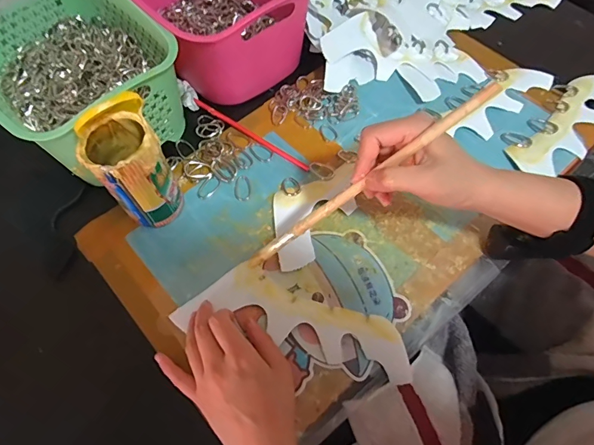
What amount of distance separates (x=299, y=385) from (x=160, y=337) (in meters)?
0.145

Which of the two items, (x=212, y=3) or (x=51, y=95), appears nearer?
(x=51, y=95)

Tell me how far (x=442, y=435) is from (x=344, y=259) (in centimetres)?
19.4

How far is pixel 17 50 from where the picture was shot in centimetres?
51.5

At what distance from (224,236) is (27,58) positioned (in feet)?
1.175

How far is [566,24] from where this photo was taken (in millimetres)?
598

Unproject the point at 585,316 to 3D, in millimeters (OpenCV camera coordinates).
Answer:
(344, 112, 492)

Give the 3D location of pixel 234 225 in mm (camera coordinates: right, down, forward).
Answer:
(-71, 3, 453)

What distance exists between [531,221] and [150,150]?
0.342m

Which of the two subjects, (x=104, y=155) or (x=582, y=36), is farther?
(x=582, y=36)

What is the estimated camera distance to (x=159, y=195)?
408mm

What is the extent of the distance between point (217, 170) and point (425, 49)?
33.2cm

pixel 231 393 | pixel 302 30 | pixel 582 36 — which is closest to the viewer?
pixel 231 393

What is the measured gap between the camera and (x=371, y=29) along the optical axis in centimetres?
54.2

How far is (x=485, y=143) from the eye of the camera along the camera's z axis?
503mm

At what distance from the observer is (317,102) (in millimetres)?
524

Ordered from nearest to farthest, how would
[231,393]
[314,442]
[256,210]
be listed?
[231,393] → [314,442] → [256,210]

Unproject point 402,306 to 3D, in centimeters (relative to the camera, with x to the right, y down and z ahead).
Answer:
(10.5, 8.4, 40.7)

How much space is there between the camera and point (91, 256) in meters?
0.437

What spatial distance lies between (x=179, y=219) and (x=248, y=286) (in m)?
0.119

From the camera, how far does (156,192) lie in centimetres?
40.2

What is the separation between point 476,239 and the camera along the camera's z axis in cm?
43.9

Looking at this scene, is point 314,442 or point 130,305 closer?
point 314,442
